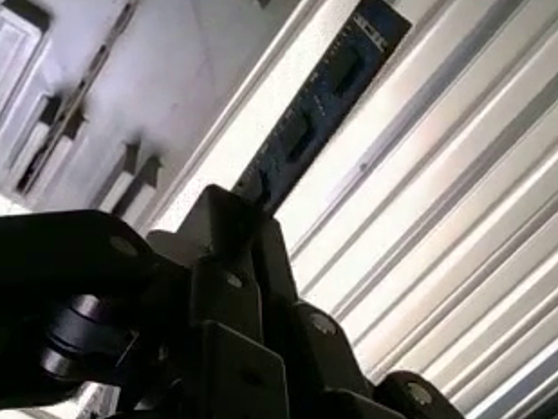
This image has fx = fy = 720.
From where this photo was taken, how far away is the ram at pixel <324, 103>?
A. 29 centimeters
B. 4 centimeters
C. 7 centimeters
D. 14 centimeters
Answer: D
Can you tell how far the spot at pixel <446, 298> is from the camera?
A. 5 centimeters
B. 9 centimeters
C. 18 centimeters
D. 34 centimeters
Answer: D
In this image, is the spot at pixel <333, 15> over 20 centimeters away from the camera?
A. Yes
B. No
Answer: A
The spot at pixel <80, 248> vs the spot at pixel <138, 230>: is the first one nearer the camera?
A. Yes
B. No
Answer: A
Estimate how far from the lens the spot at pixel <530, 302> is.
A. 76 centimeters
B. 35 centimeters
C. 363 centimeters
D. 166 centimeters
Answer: B
